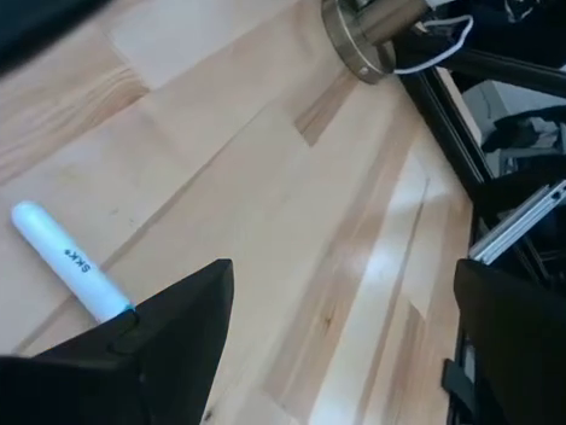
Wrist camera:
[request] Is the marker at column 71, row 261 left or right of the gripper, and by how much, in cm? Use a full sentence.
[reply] Measured sideways from the fingers, the position of the marker at column 71, row 261 is 9.7 cm to the left.
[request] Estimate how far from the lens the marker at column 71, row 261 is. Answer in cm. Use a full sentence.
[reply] The marker at column 71, row 261 appears at a camera distance of 14.0 cm.
